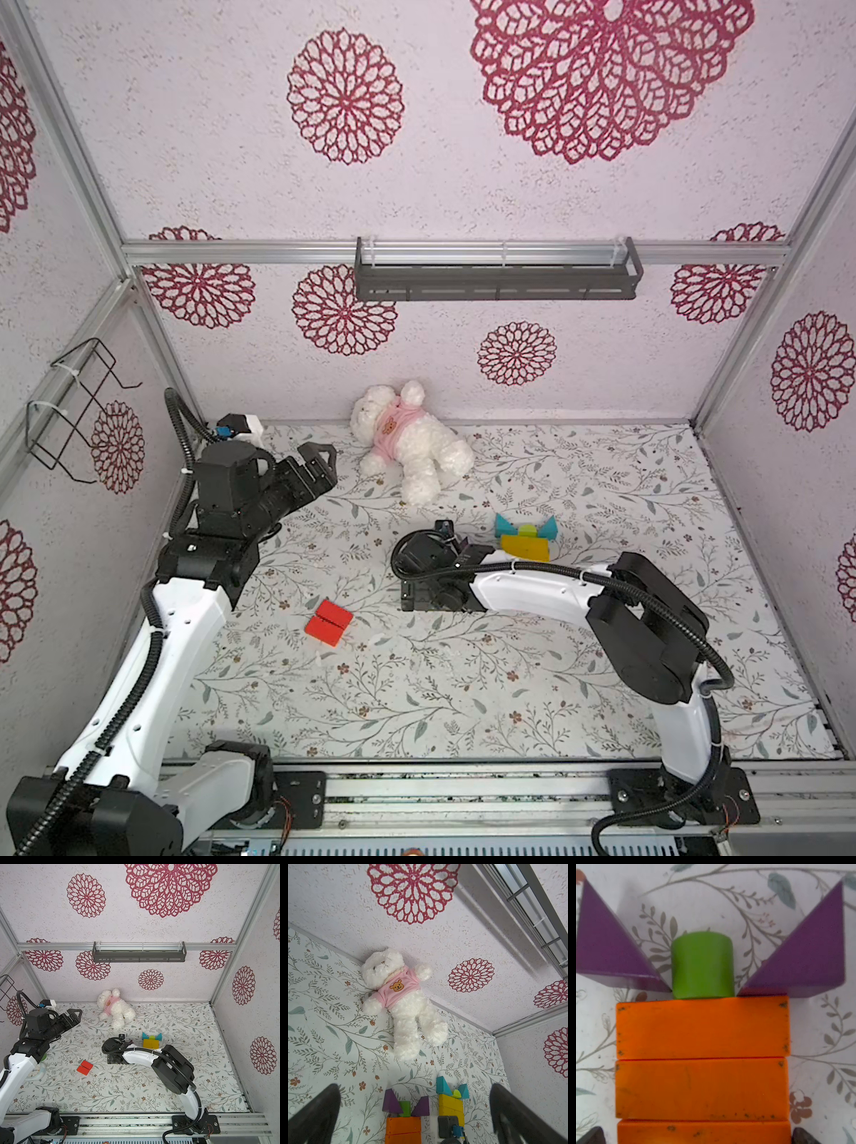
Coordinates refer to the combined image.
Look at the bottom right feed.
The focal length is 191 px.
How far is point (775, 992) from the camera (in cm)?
8.9
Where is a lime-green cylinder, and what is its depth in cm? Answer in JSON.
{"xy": [702, 966], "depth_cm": 9.5}
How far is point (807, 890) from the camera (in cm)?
10.8
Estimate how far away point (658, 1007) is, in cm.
9.9
